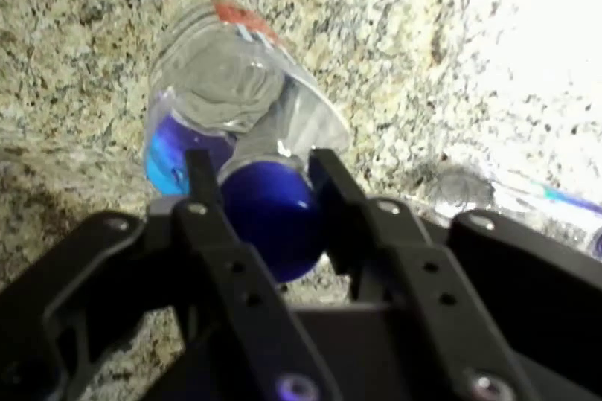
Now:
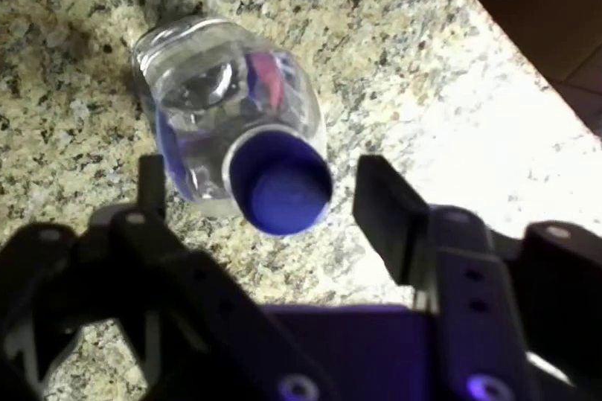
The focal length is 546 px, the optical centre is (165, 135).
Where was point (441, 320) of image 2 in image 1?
on the gripper
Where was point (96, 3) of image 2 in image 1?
out of view
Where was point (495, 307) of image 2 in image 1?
on the gripper
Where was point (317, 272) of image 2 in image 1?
out of view
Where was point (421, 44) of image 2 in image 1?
out of view
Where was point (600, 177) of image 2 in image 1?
out of view
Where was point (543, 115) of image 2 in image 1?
out of view
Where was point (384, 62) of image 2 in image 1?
out of view
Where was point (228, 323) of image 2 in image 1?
on the gripper
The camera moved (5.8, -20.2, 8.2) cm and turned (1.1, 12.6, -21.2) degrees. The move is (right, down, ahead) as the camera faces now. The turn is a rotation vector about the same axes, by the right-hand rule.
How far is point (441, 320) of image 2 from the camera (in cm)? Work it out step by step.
In image 1: it moves with the camera, so can't triangulate
Depth ≈ 8.6 cm
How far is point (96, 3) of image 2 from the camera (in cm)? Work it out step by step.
In image 1: out of view, so can't triangulate
Depth ≈ 31.5 cm
